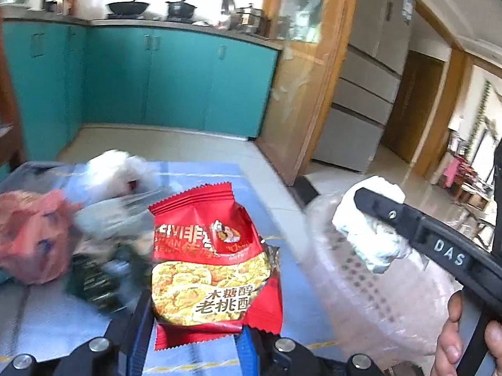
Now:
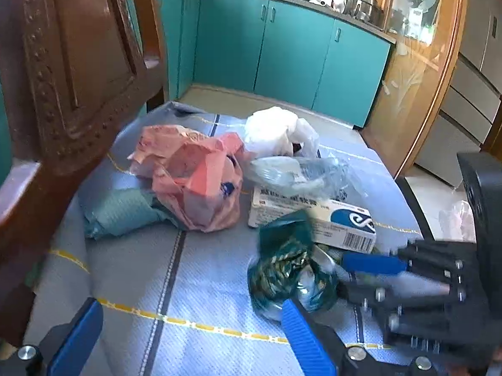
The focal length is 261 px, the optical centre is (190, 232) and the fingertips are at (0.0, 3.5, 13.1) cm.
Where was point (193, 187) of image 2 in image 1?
[17, 249]
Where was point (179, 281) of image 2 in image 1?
[25, 328]
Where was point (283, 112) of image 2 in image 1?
[119, 152]
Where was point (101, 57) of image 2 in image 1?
out of view
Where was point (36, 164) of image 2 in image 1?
out of view
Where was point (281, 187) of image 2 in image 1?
[94, 232]
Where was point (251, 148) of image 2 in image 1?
[81, 198]
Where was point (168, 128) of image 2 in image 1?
[10, 195]
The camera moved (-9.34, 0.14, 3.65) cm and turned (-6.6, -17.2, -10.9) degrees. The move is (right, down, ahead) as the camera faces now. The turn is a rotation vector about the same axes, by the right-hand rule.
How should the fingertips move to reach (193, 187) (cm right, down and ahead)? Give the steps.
In image 1: (17, 249)
Lens distortion: too large to triangulate
Estimated depth ≈ 19.6 cm
Right of the camera = (x − centre x) × depth ÷ focal length = (193 − 190) × 19.6 ÷ 261 = 0.2 cm
Down from the camera = (y − centre y) × depth ÷ focal length = (187 − 232) × 19.6 ÷ 261 = -3.4 cm
From the fingertips = (right, down, depth) − fingertips = (0.2, -3.4, 19.6) − (0.0, 3.5, 13.1) = (0.2, -6.9, 6.5) cm
Would the fingertips close on that exact spot? no
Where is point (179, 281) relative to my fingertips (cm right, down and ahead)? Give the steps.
In image 1: (25, 328)
Lens distortion: too large to triangulate
Estimated depth ≈ 20.4 cm
Right of the camera = (x − centre x) × depth ÷ focal length = (179 − 190) × 20.4 ÷ 261 = -0.9 cm
Down from the camera = (y − centre y) × depth ÷ focal length = (281 − 232) × 20.4 ÷ 261 = 3.8 cm
From the fingertips = (right, down, depth) − fingertips = (-0.9, 3.8, 20.4) − (0.0, 3.5, 13.1) = (-0.9, 0.3, 7.3) cm
Would the fingertips close on that exact spot? no
